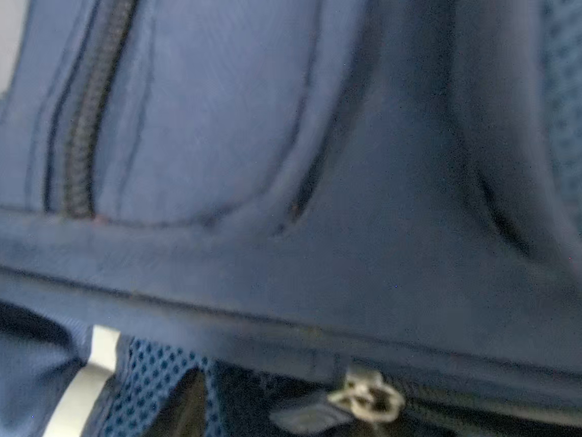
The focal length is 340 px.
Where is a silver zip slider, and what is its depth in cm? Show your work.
Pixel: (369, 398)
Endpoints: (355, 417), (381, 374)
Size in the image = √((381 - 355)² + (417 - 374)²) = 50 px
Physical size ≈ 1.1 cm
Depth = focal length × physical size / size in the image = 340 × 1.1 / 50 = 7.5 cm
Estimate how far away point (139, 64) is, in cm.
7.0
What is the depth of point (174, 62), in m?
0.07
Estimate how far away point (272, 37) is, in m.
0.06
